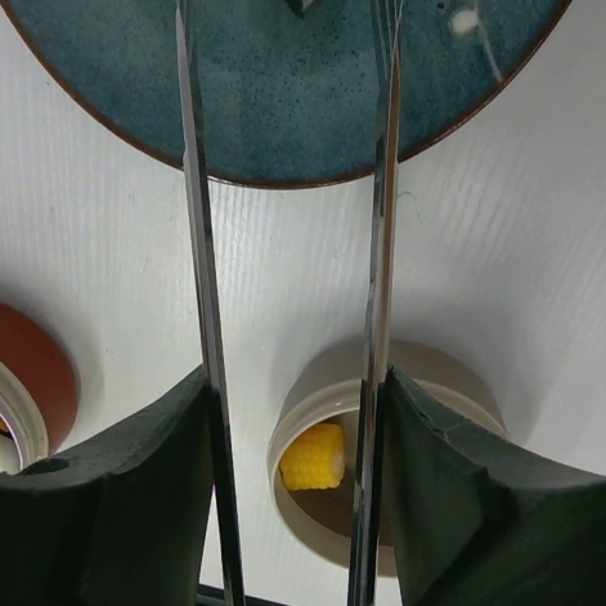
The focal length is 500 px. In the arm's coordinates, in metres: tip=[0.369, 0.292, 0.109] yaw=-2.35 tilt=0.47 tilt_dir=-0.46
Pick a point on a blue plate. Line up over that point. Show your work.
Blue plate: at (287, 82)
Spot straight below the gripper: (330, 259)
Offset right in the picture ≈ -0.017 m
Offset up in the picture ≈ 0.076 m
Picture right, in the arm's axes = (cos(yaw), sin(yaw)) = (cos(-2.35), sin(-2.35)) = (-0.703, -0.711)
Picture up, in the arm's axes = (-sin(yaw), cos(yaw)) = (0.711, -0.703)
Move = offset right × picture right + offset up × picture up = -0.017 × (-0.703, -0.711) + 0.076 × (0.711, -0.703) = (0.066, -0.041) m
Target = tip + move = (0.369, 0.292) + (0.066, -0.041) = (0.435, 0.251) m
Distance to move = √(0.066² + (-0.041)²) = 0.078 m
Lined up before the move (within 0.02 m)? 0.078 ≥ 0.02, so no
